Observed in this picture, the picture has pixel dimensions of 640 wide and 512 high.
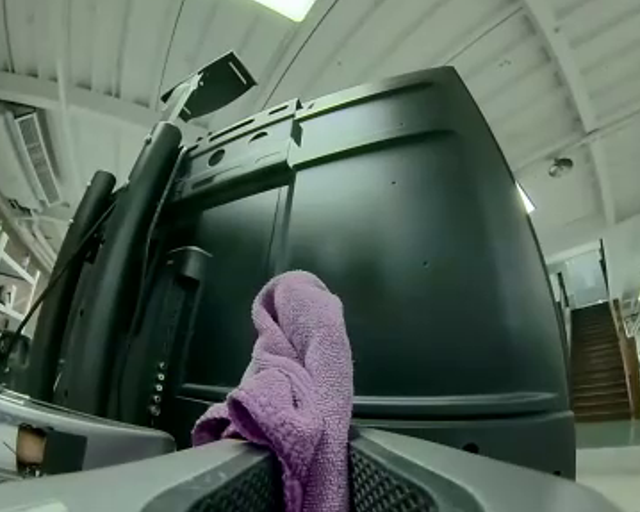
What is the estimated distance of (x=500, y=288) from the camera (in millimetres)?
212

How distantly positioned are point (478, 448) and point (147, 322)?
1.318ft

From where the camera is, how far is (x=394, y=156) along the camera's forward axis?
33.8 cm

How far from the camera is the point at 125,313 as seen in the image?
27.9 cm

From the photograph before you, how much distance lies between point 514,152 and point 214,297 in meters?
2.544

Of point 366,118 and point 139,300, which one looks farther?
point 366,118

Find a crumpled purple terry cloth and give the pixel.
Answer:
[302, 348]

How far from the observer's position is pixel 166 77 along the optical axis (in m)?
1.538

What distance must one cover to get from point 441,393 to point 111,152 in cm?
295.1

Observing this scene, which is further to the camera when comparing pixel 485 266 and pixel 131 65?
pixel 131 65

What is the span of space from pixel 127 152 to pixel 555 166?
11.406 ft

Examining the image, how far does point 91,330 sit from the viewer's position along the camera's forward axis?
23.8cm

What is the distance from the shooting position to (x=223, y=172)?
0.313 meters

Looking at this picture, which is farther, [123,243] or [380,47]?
[380,47]

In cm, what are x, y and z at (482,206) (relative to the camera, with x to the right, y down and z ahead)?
(16.8, -5.5, 25.8)

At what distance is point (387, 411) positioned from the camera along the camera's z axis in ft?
0.630

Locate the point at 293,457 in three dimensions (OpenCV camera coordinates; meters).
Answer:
(-0.008, 0.062, 0.070)

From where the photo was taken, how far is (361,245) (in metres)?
0.289
